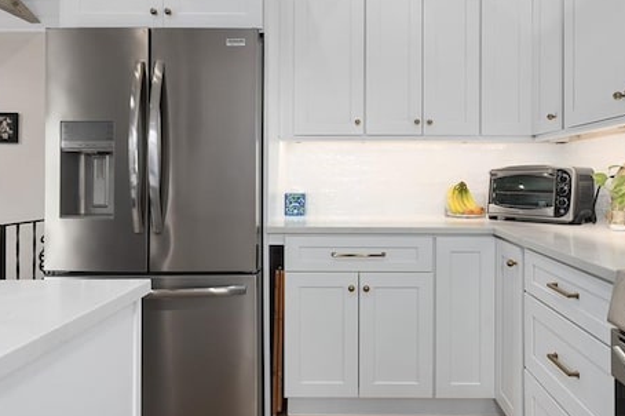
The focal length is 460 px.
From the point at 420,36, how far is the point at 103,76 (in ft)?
5.35

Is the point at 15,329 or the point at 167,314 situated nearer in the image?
the point at 15,329

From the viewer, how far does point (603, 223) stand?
7.23 ft

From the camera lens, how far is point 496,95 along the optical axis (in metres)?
2.49

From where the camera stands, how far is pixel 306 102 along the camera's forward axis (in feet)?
8.48

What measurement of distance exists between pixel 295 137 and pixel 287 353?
115 cm

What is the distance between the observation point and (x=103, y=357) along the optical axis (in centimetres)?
88

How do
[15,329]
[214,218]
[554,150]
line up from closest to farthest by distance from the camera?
1. [15,329]
2. [214,218]
3. [554,150]

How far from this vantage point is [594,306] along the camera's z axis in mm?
1248

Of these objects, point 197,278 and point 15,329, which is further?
point 197,278

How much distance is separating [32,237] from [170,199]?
2817 millimetres

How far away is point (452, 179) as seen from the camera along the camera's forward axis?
279 cm

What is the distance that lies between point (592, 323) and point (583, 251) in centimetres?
25

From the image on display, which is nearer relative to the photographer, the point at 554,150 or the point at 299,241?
the point at 299,241

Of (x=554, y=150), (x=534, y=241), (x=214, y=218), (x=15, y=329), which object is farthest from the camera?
(x=554, y=150)

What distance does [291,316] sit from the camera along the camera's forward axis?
7.52 ft

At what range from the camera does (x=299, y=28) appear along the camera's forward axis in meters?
2.56

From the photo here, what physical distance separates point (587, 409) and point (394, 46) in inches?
77.5

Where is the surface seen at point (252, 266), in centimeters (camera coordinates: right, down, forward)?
(-27, 27, 216)

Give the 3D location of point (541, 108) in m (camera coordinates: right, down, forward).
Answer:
(1.24, -0.54, 2.34)

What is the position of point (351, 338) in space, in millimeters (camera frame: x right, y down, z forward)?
(199, 632, 2262)

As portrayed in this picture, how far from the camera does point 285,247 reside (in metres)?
2.29

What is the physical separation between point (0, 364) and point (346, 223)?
1904 millimetres
